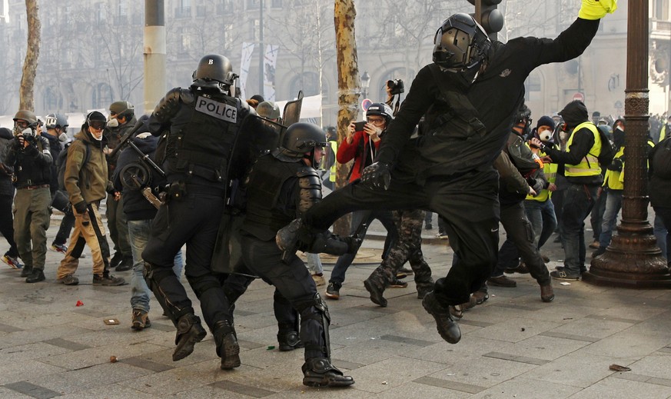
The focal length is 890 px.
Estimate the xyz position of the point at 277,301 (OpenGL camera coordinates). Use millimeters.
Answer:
(-399, -699, -6082)

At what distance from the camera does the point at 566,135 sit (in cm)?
1251

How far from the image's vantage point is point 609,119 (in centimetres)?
2767

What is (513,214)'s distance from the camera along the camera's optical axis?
311 inches

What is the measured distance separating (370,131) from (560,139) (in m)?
6.14

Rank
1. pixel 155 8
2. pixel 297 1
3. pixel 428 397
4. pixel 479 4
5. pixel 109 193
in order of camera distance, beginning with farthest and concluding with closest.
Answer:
pixel 297 1
pixel 155 8
pixel 109 193
pixel 479 4
pixel 428 397

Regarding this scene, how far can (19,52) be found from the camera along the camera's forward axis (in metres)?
76.1

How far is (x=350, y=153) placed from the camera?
26.3 feet

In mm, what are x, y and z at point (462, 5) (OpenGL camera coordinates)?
(7460, 11394, -52344)

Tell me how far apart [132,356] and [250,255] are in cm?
116

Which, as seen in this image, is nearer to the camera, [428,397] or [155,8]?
[428,397]

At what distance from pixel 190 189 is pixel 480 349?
221cm

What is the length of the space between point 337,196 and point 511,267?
14.6 ft

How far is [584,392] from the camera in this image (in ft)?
16.1

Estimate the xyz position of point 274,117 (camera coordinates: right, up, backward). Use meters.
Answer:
(-0.59, 0.79, -8.55)

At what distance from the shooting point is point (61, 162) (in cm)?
945

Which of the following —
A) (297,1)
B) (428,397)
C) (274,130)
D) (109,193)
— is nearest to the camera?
(428,397)

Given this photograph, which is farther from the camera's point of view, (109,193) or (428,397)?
(109,193)

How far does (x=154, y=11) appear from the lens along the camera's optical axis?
12336 mm

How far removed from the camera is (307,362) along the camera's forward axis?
5156 mm

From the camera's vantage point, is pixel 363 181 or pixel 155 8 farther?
pixel 155 8

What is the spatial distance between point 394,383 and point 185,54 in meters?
63.8

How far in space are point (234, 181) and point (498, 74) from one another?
1934 millimetres
